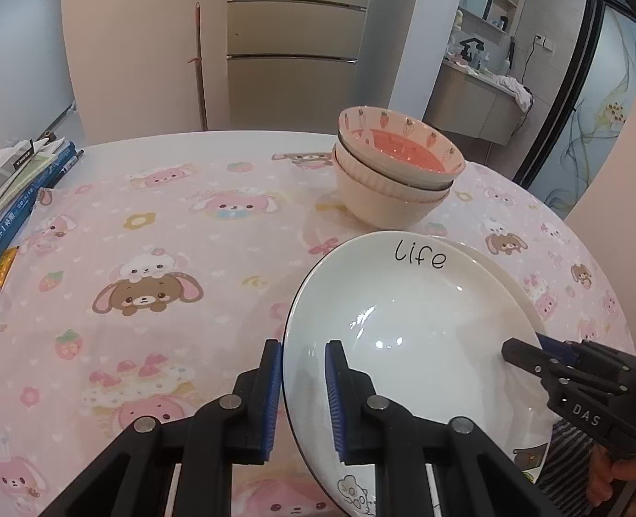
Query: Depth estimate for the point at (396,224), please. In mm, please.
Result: It's 256 millimetres away.
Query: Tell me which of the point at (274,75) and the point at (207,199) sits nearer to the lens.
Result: The point at (207,199) sits closer.
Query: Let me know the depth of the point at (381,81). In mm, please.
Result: The camera is 1255 millimetres from the point at (381,81).
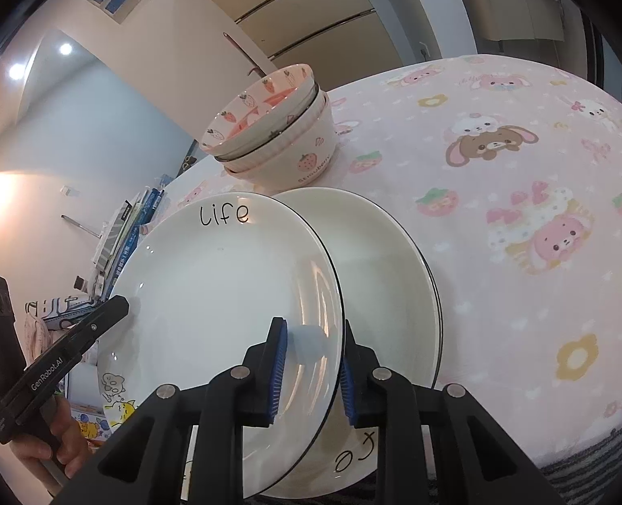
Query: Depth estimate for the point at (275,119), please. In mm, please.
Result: It's 159 millimetres away.
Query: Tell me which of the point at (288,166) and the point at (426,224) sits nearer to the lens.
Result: The point at (426,224) sits closer.
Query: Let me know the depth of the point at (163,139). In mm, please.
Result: The camera is 2687 millimetres from the point at (163,139).
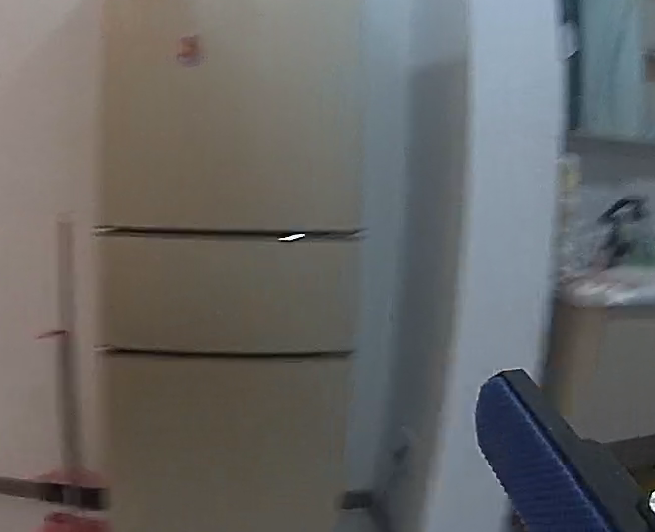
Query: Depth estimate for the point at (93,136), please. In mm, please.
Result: It's 1550 millimetres away.
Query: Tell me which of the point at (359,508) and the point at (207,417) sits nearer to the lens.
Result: The point at (207,417) sits closer.
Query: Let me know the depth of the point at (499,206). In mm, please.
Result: The camera is 1347 millimetres from the point at (499,206).
